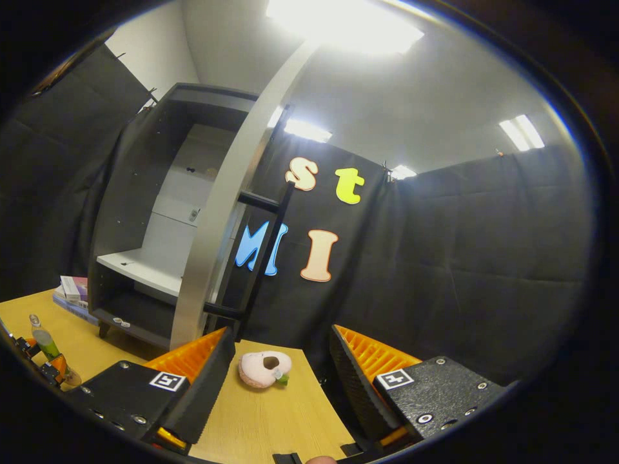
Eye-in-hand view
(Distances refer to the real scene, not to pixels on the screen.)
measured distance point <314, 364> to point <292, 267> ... 65.7 cm.
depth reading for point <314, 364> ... 97.8 cm.
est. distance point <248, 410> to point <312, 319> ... 69.6 cm.
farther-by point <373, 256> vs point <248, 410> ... 70.2 cm.
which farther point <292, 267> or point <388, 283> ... Point <292, 267>.
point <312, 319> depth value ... 100.5 cm.
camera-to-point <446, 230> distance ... 68.2 cm.
